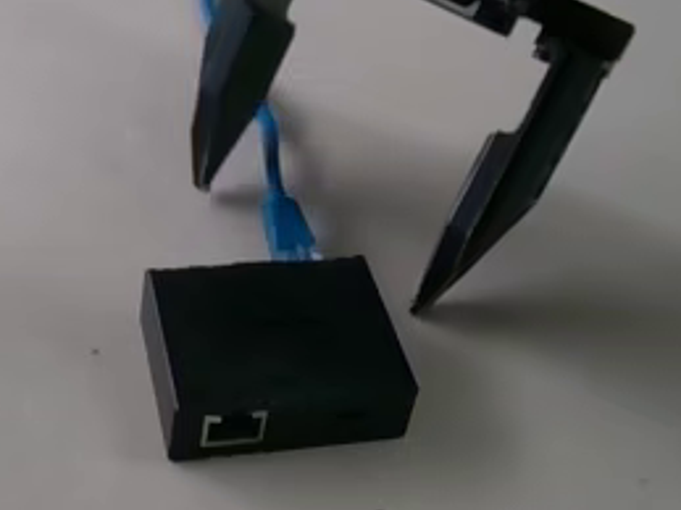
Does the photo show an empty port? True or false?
True
